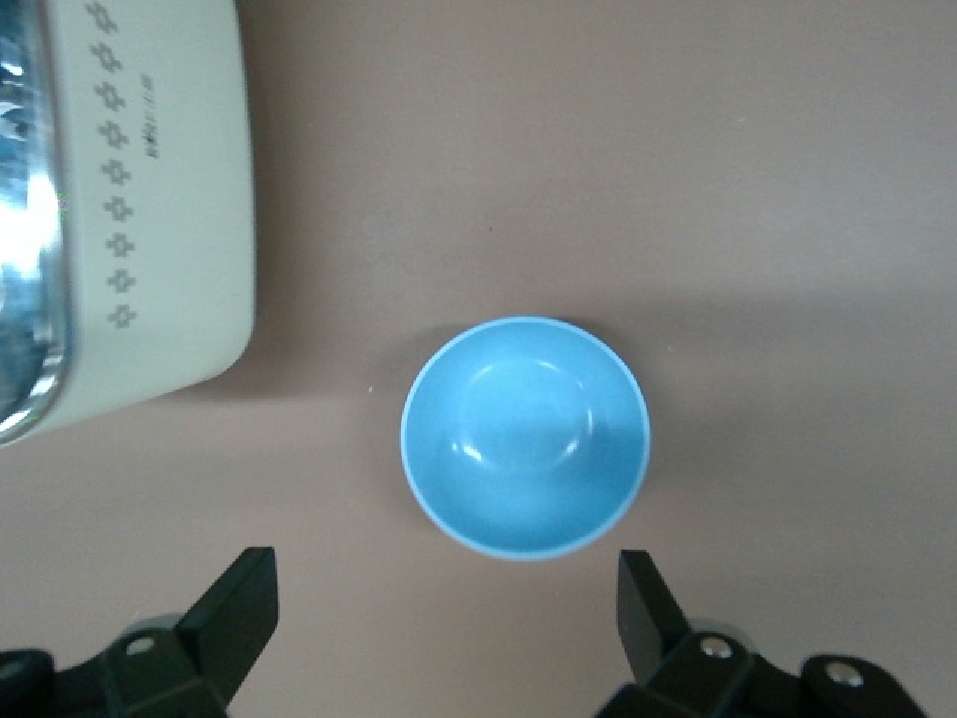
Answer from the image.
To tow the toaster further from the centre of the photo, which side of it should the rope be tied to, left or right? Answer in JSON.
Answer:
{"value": "left"}
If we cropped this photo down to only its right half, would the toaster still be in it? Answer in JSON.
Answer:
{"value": "no"}
